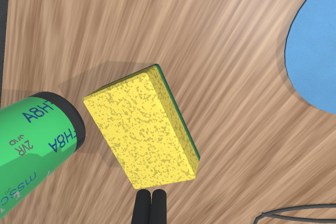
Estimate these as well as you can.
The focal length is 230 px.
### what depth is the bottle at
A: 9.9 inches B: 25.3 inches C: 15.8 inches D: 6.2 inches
D

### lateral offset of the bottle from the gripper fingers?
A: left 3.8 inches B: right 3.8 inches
A

